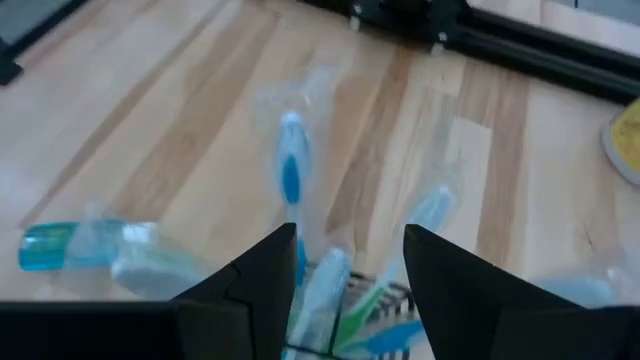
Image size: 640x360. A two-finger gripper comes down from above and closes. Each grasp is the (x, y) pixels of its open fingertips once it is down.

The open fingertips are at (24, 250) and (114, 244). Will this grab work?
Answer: No

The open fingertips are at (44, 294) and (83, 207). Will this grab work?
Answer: Yes

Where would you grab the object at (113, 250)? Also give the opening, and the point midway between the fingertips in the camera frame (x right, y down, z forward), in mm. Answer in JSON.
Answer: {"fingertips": [[102, 213], [111, 273]], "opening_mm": 53, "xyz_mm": [-169, 48, 255]}

